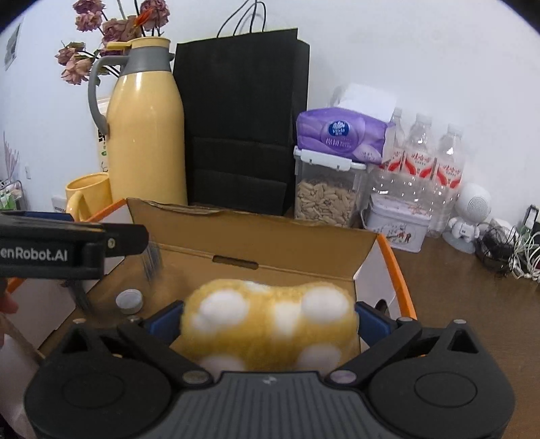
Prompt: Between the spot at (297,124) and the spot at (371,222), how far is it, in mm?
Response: approx. 190mm

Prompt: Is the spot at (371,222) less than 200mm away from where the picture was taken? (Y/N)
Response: N

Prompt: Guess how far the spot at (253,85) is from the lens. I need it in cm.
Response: approx. 34.8cm

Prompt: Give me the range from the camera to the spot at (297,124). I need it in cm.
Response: approx. 34.7cm

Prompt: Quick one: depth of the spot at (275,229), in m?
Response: approx. 0.278m

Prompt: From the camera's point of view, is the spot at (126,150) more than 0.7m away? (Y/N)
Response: N

